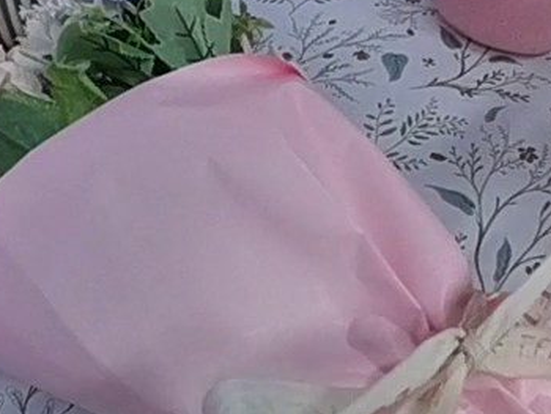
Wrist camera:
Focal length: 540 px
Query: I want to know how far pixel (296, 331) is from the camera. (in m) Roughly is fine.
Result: The depth is 0.19m.
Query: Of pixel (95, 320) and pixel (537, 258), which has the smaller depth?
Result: Closer: pixel (95, 320)
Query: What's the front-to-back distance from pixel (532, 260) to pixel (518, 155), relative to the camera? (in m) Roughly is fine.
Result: Depth difference is 0.05m.
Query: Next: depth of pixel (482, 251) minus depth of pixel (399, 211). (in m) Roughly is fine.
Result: Pixel (482, 251) is farther by 0.07m.
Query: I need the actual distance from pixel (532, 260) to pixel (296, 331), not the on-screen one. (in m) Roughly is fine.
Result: approx 0.15m
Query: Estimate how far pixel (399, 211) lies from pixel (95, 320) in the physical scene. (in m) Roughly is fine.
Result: Roughly 0.12m.
